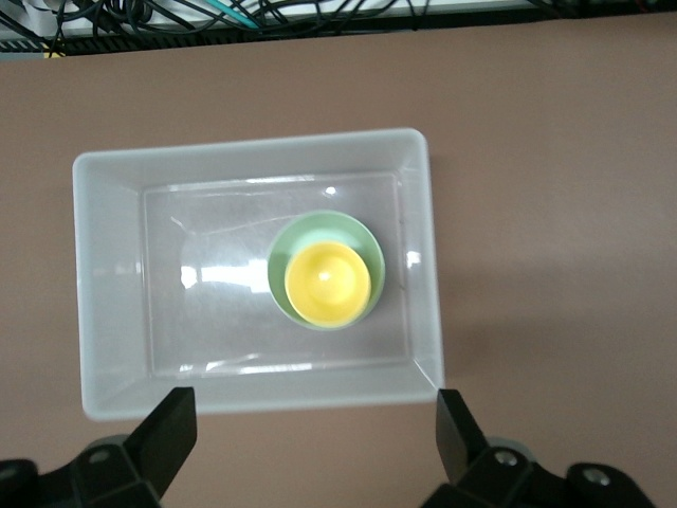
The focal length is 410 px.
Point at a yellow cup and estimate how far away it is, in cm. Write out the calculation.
Position in the image: (328, 280)
Edge pixels: (308, 246), (347, 323)
Size in the image = √((347 - 308)² + (323 - 246)²) = 86 px
Physical size ≈ 7.9 cm
Distance from the camera = focal length × physical size / size in the image = 410 × 7.9 / 86 = 37.7 cm
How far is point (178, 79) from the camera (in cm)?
47.2
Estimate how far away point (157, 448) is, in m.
0.121
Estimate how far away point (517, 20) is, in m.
0.475
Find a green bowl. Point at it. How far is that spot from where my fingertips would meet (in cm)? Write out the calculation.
Where the fingertips would meet: at (316, 413), depth ≈ 16.4 cm
Green bowl: at (311, 228), depth ≈ 43.5 cm
Forward = object depth - fingertip depth = 43.5 - 16.4 = 27.1 cm
Right of the fingertips ≈ -2.2 cm
Down from the fingertips ≈ -9.5 cm
Straight-line distance = √(forward² + right² + down²) = √(27.1² + (-2.2)² + (-9.5)²) = 28.8 cm
